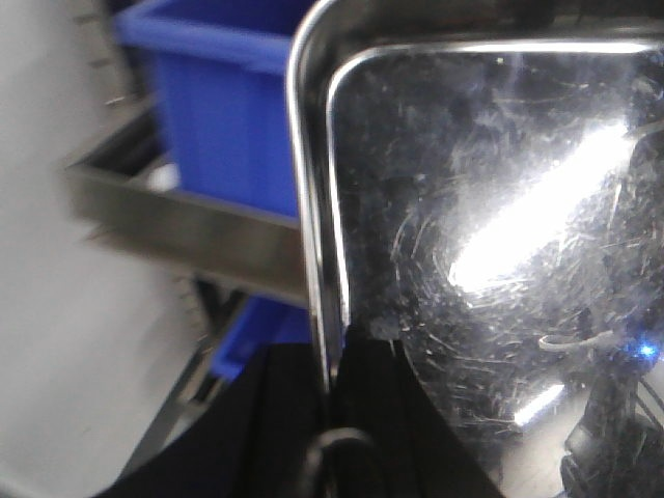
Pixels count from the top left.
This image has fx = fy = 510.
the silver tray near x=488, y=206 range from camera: 15.1 centimeters
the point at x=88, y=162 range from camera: 50.1 centimeters
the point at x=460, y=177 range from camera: 15.3 centimeters
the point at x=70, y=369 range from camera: 87.1 centimeters
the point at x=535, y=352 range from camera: 15.0 centimeters
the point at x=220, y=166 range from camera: 46.0 centimeters
